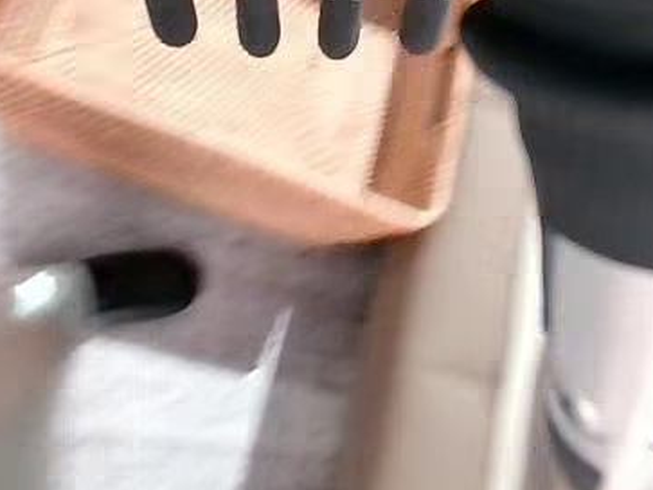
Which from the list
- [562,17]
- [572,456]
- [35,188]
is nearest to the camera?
[562,17]

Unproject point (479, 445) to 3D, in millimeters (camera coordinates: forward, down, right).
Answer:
(404, 141, 108)

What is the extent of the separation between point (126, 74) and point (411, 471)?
40.9 centimetres

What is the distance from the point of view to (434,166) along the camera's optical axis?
469 mm

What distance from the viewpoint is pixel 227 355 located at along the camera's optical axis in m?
0.61

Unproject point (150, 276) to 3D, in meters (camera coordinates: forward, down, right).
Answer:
(0.579, 0.032, -0.182)

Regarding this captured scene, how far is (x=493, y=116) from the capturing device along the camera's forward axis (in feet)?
1.53

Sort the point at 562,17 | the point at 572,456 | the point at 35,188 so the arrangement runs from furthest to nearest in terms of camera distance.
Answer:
1. the point at 35,188
2. the point at 572,456
3. the point at 562,17

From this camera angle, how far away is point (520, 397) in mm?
410

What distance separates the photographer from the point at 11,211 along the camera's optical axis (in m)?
0.56

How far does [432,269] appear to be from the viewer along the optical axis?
17.48 inches

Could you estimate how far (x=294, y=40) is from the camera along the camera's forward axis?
555mm

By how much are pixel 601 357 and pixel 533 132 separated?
0.04 meters

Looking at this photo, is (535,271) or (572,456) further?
(535,271)

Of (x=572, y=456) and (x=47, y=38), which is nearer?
(x=572, y=456)

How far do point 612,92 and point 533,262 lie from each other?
0.40 m

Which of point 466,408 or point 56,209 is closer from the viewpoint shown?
point 466,408

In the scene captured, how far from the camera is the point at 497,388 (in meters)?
0.41

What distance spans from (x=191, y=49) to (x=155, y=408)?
0.36m

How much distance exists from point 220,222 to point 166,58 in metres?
0.18

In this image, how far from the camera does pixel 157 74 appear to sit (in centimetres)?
51.1

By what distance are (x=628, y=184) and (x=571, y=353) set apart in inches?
1.60

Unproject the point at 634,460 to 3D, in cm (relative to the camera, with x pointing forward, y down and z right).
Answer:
(12.7, 4.7, 6.8)
